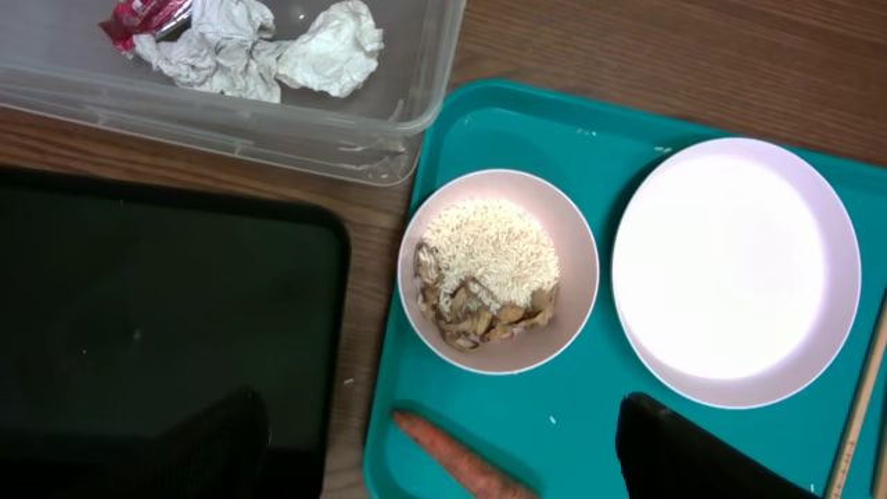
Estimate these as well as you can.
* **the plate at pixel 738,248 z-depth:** 32.9 cm
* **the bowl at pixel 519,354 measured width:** 12.0 cm
